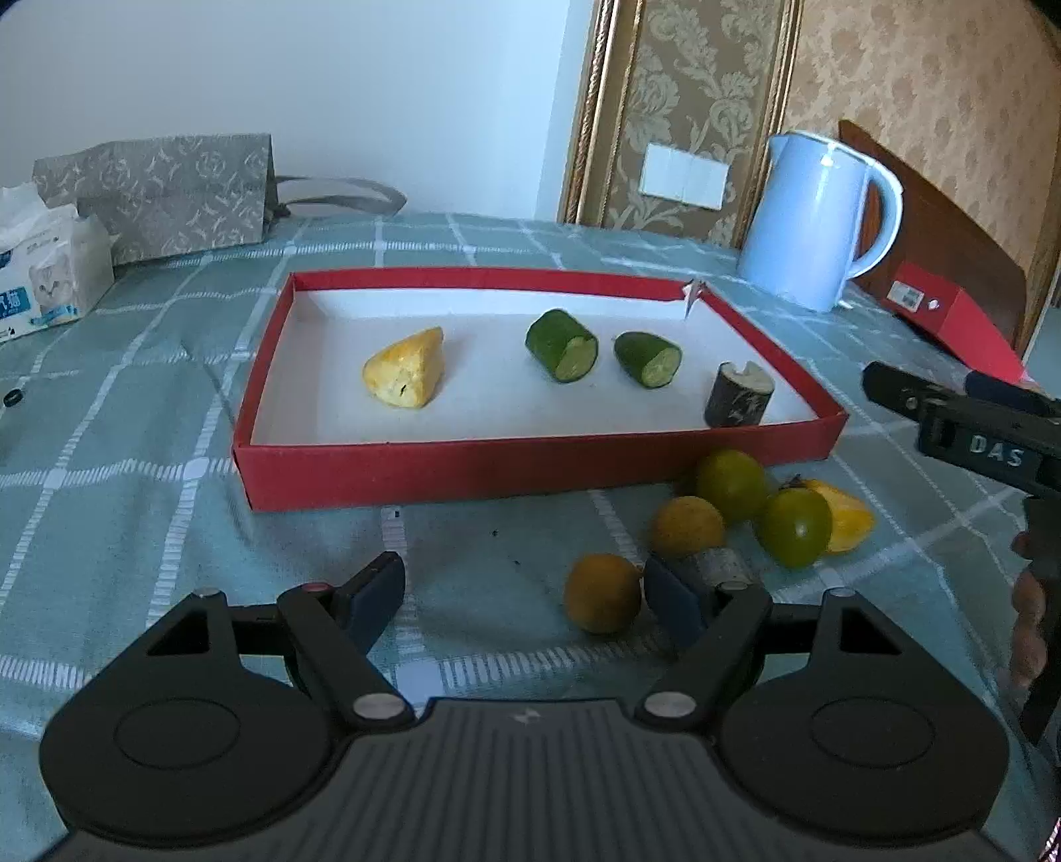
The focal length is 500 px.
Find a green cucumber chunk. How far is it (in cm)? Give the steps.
Location: (558, 339)
Endpoints: (537, 320), (588, 371)
Span in pixels = sqrt((588 - 537)**2 + (371 - 320)**2) = 72 px
Real span ~ 4.2 cm
Depth = focal length * real span / span in pixels = 500 * 4.2 / 72 = 29.2 cm
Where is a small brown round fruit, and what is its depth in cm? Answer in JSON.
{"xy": [602, 591], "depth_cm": 14.6}
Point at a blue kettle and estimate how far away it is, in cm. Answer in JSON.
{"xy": [801, 243], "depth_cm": 52.3}
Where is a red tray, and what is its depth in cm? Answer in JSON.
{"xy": [282, 474], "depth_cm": 16.2}
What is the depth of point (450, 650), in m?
0.143
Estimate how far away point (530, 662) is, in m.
0.145
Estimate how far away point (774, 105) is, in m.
0.666
